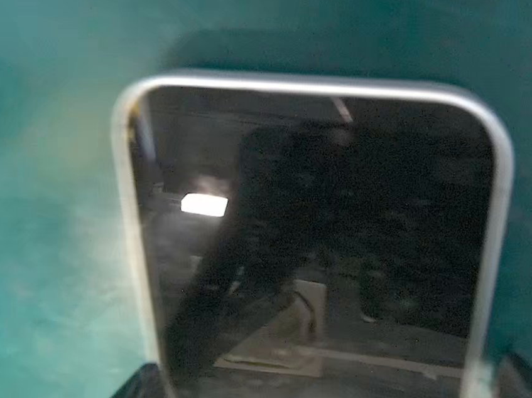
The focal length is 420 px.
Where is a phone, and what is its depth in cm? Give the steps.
Position in the image: (315, 251)
Edge pixels: (139, 309), (490, 309)
Size in the image = 490 - 139 = 351 px
Real size ≈ 8.0 cm
Depth = focal length * real size / size in the image = 420 * 8.0 / 351 = 9.6 cm
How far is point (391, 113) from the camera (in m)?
0.077
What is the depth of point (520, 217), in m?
0.082
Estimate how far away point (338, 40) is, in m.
0.077
